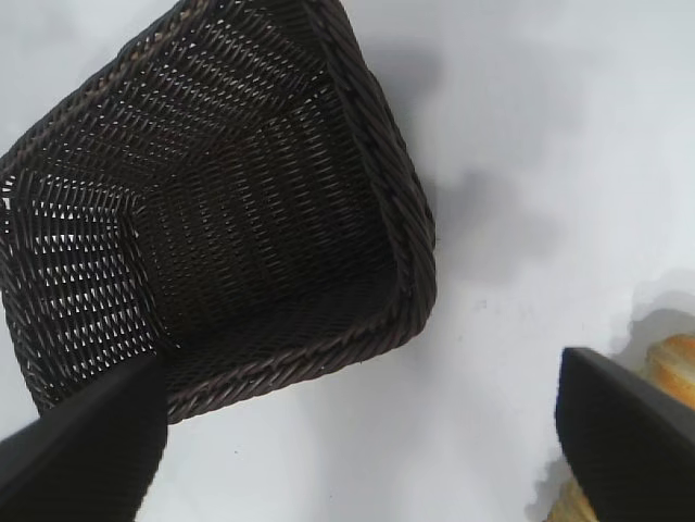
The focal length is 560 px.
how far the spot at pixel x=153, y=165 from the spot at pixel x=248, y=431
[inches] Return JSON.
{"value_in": 7.8}
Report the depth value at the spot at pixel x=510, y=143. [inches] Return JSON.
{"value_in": 12.6}
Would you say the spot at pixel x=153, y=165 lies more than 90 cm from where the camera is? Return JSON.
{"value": false}
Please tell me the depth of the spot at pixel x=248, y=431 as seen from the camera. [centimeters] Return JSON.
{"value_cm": 38.6}
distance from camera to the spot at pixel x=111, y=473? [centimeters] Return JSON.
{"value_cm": 10.0}
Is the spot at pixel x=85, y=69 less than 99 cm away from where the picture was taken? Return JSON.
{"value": true}
